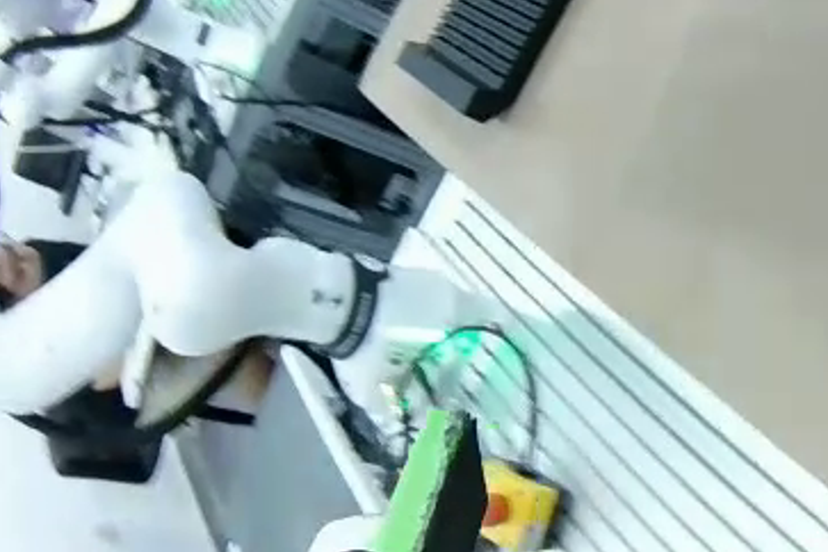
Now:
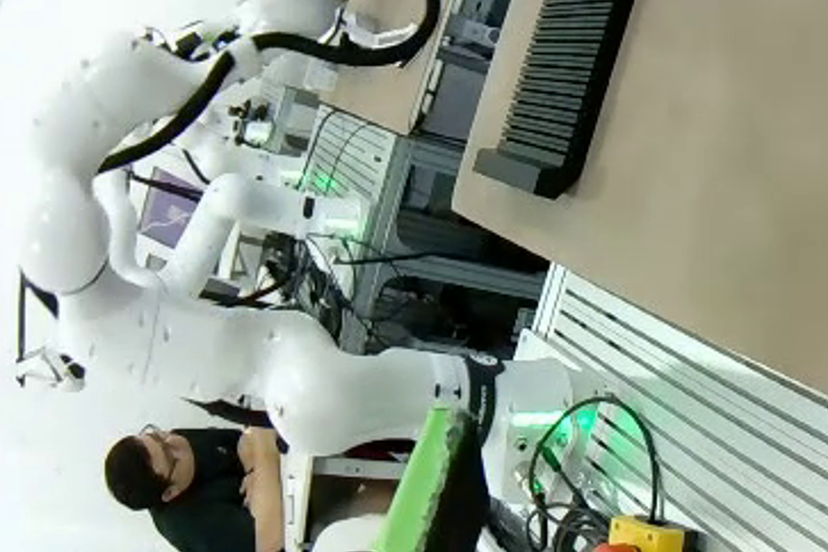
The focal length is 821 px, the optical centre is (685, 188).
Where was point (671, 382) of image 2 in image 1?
[563, 329]
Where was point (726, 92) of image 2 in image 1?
[700, 67]
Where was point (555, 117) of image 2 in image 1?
[498, 32]
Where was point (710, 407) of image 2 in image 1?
[601, 367]
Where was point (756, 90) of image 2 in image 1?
[735, 77]
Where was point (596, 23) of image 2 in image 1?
out of view
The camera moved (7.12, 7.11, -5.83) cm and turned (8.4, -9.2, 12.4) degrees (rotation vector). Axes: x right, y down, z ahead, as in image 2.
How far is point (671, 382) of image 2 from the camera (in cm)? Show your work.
In image 1: (563, 329)
Lens distortion: small
With the camera's turn undone = (563, 329) rotated by (-8.4, 9.2, -12.4) degrees = (740, 464)
Disparity in y = 464 - 382 = 82 px
Pixels from centre = 464 - 188 = 276 px
Depth = (focal length × move down - pixels from centre × move ahead) / disparity = (821 × 7.11 - 276 × (-5.83)) / 82 = (5837.31 - (-1609.08)) / 82 = 7446.39 / 82 = 90.8 cm
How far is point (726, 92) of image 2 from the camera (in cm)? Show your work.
In image 1: (700, 67)
Lens distortion: small
With the camera's turn undone = (700, 67) rotated by (-8.4, 9.2, -12.4) degrees = (818, 172)
Disparity in x = 818 - 726 = 92 px
Pixels from centre = 818 - 685 = 133 px
Depth = (focal length × move right - pixels from centre × move ahead) / disparity = (821 × 7.12 - 133 × (-5.83)) / 92 = (5845.52 - (-775.39)) / 92 = 6620.91 / 92 = 72.0 cm
